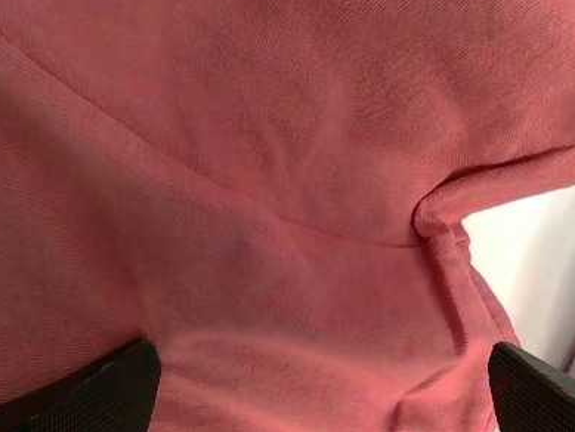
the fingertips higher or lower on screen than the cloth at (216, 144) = lower
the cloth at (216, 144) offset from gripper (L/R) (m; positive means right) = -0.02
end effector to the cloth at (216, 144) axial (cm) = 3
